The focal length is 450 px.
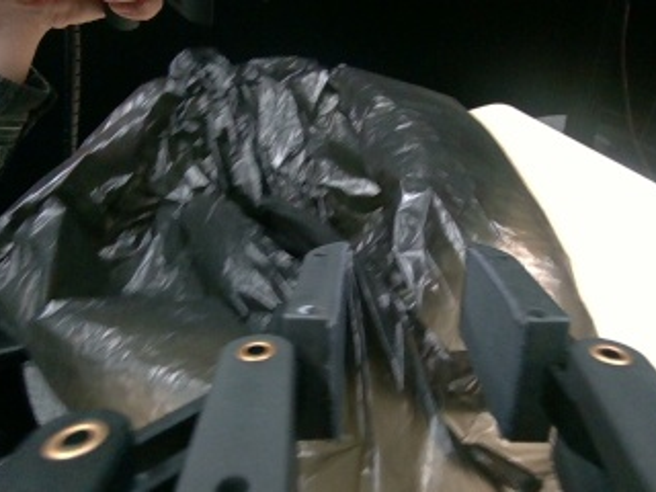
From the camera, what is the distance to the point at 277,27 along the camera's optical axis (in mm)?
1099

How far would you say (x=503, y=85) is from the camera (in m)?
1.417

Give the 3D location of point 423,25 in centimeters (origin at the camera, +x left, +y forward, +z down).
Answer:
(-26.7, 121.7, -61.4)

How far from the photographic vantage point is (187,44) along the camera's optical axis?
3.462ft

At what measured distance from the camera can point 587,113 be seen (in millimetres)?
1453

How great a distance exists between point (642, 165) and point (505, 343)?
1777mm

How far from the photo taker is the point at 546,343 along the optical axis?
6.9 centimetres

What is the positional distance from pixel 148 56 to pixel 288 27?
334mm

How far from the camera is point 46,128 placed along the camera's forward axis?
1.056 metres

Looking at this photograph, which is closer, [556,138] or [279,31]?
[556,138]

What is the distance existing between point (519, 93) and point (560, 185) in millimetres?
1141

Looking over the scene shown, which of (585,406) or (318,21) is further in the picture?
(318,21)

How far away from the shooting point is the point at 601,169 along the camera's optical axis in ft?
1.632

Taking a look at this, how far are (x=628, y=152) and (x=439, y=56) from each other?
78.9 cm

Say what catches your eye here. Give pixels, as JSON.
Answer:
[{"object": "bag", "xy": [400, 298]}]

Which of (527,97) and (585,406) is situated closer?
(585,406)

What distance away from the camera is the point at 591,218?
0.435m

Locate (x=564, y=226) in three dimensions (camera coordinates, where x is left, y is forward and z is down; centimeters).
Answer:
(-24.0, 43.3, -2.0)
